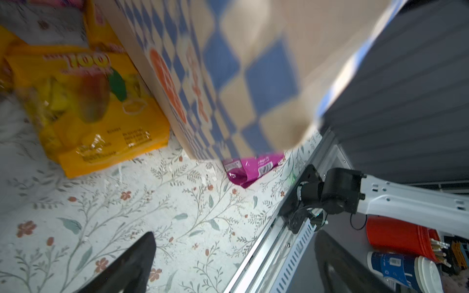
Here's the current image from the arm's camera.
Q: Which of the two gets the larger horizontal pixel coordinate, the purple packet seen at x=251, y=167 or the glossy yellow snack packet seen at x=96, y=106?
A: the purple packet
Q: If I nudge the purple packet seen at x=251, y=167 closer to the glossy yellow snack packet seen at x=96, y=106, which way does it travel in the photo, right or left?
A: left
Q: If the photo is cropped starting at the lower edge, would the purple packet seen at x=251, y=167 be removed before the glossy yellow snack packet seen at x=96, y=106?
A: yes
Q: If they were exactly equal in size, which would fill less of the frame: the glossy yellow snack packet seen at x=96, y=106 or the purple packet seen at x=251, y=167?
A: the purple packet
